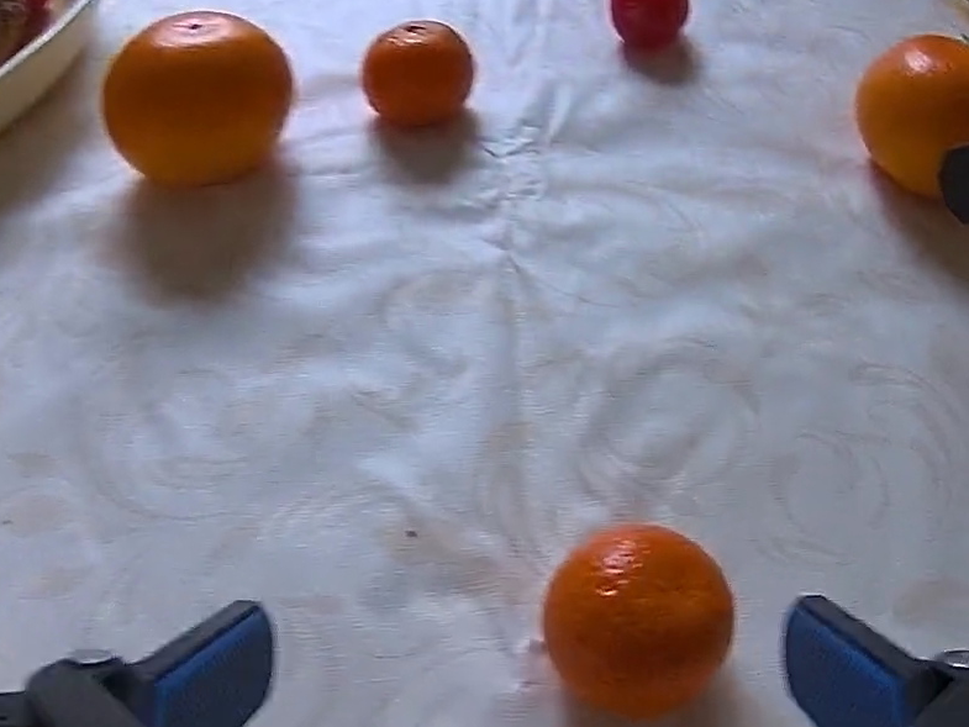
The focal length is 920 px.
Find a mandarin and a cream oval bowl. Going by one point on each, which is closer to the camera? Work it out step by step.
Mandarin: pixel (638, 618), depth ≈ 15.8 cm
Cream oval bowl: pixel (62, 36), depth ≈ 26.9 cm
Compare the depths: 15.8 < 26.9
Closer: mandarin
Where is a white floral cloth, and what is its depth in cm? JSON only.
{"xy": [407, 344], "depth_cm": 22.7}
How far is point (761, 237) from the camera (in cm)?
25.1
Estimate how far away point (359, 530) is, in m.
0.20
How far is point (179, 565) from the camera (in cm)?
19.2
